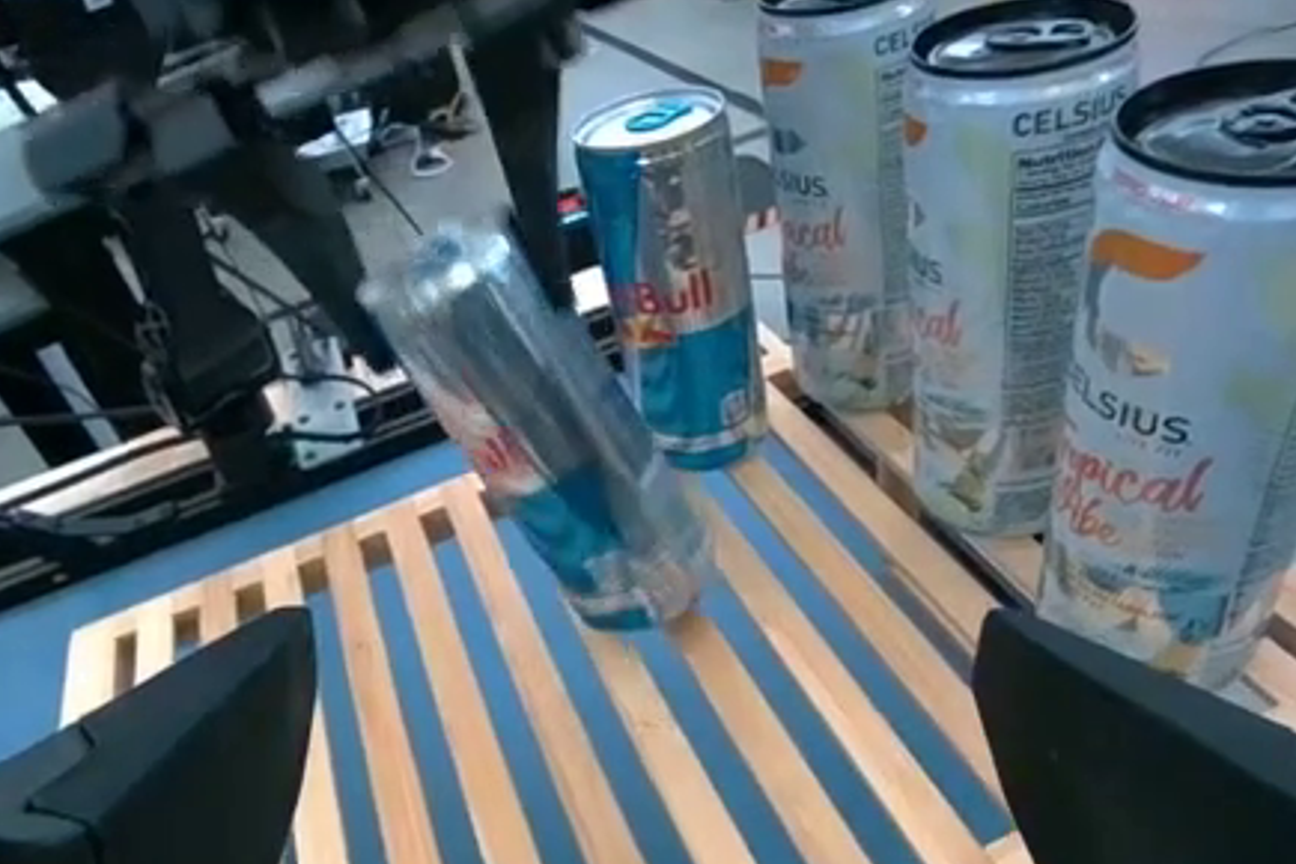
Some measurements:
how wide the blue can @ (x=653, y=141) is? Measure in millimetres.
47 millimeters

What size is the blue can @ (x=653, y=141) along its longest edge? Measure in millimetres.
139 millimeters

Give the depth of the white can @ (x=1267, y=162) relative to the camera. Measure in millimetres.
177 millimeters

